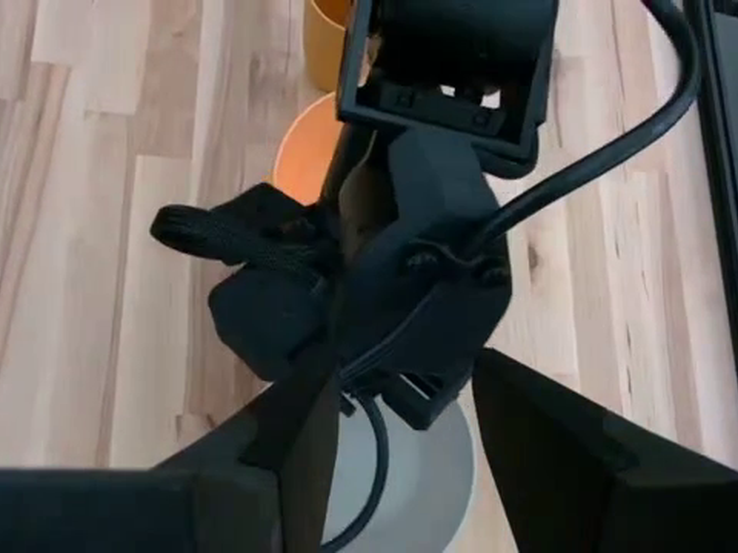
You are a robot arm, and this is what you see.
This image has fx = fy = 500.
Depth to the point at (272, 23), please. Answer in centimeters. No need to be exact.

roughly 46 centimeters

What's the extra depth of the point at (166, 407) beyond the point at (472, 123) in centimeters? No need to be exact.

roughly 18 centimeters

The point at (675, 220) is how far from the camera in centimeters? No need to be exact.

roughly 53 centimeters

